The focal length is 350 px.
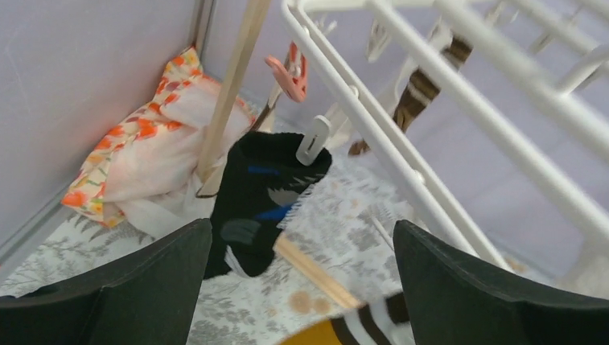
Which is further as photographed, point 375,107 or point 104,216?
point 104,216

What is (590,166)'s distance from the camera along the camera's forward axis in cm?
67.0

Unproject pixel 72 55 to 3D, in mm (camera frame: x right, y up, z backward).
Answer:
(-282, 143, -423)

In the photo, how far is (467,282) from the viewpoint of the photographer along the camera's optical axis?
0.08 m

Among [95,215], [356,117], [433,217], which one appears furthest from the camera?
[95,215]

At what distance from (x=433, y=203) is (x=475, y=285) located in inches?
3.38

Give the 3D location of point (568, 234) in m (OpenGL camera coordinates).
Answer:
(0.624, -0.147, -0.797)

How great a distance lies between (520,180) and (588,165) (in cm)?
11.9

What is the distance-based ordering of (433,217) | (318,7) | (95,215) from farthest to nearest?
(95,215)
(318,7)
(433,217)

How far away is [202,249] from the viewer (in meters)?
0.14

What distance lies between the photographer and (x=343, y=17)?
2.038 feet

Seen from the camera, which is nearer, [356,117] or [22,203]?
[356,117]

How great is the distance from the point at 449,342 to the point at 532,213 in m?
0.85

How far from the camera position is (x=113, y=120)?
589mm

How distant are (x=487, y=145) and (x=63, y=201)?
75.7cm

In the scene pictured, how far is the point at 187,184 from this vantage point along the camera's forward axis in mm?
569

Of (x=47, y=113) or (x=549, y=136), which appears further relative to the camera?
(x=549, y=136)

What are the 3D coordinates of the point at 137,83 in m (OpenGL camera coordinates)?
(-0.290, 0.155, -0.606)

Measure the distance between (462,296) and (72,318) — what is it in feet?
0.28

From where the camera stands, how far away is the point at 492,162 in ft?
2.40

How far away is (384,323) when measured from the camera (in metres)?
0.19

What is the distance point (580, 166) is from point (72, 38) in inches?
34.57

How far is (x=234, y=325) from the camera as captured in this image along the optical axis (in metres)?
0.51
